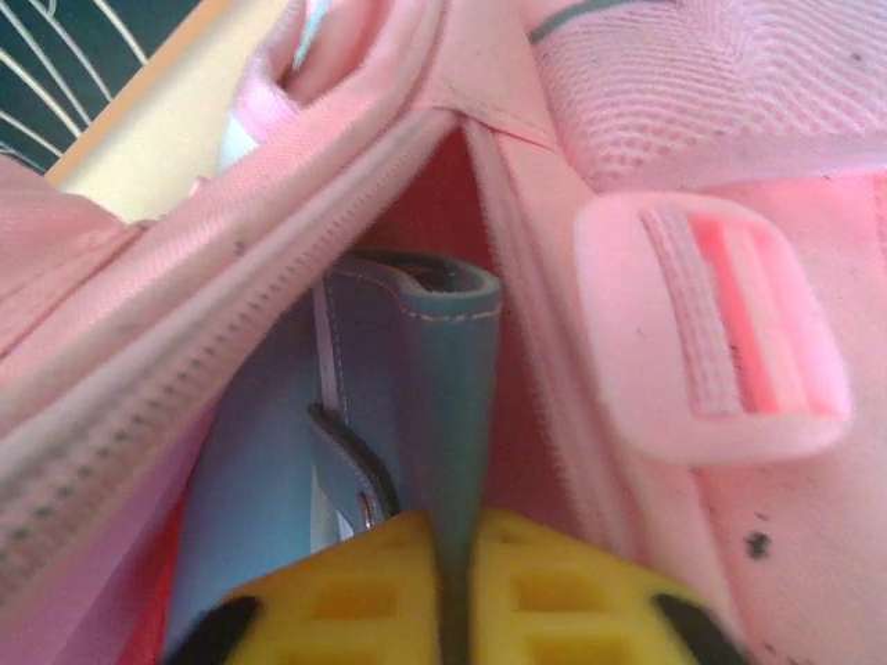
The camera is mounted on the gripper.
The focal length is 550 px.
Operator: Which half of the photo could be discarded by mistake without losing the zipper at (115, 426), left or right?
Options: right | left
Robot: right
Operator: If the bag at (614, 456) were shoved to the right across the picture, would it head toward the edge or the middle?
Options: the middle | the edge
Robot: the edge
